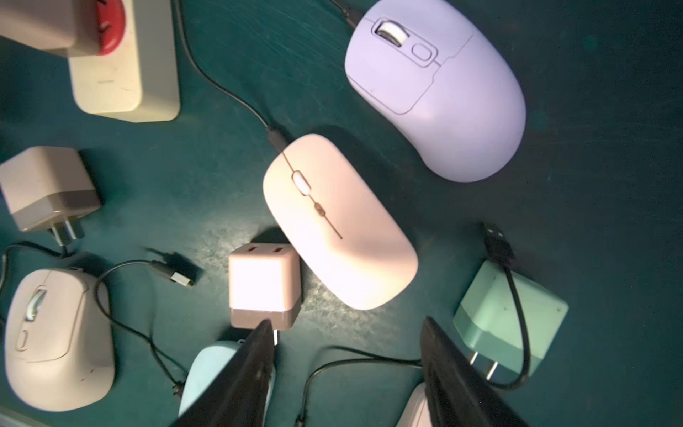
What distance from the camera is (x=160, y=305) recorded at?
18.6 centimetres

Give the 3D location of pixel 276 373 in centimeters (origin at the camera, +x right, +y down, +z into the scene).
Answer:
(-4.9, 12.0, 18.1)

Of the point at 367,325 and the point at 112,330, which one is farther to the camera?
the point at 112,330

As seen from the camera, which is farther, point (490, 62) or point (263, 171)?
point (263, 171)

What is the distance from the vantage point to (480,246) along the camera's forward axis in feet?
0.50

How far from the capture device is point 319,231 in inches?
5.54

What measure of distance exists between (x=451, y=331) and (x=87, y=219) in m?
0.28

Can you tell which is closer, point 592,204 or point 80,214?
point 592,204

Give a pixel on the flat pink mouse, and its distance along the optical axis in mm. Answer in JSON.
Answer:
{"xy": [340, 221], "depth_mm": 139}

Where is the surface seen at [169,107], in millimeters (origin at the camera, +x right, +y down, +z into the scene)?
(-113, -58, 156)

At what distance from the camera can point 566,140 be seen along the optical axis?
5.54 inches

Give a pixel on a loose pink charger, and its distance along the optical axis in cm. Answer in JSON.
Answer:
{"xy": [264, 288], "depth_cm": 14.5}

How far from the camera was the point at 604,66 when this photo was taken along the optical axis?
13.4 centimetres

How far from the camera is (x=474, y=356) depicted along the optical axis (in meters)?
0.16

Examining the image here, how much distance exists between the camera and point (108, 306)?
18.7 centimetres

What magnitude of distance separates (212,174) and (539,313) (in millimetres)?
214

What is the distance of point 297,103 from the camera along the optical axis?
155 mm

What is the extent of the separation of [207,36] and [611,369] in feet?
1.08

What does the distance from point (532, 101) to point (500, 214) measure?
6.4 cm
